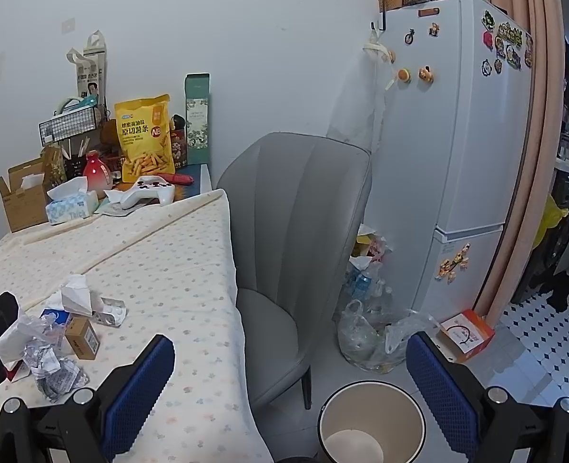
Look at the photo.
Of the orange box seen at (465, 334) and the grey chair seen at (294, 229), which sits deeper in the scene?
The orange box
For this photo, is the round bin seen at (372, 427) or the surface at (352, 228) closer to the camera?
The surface at (352, 228)
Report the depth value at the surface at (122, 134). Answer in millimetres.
838 millimetres
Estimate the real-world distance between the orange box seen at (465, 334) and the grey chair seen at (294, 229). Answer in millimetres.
979 millimetres
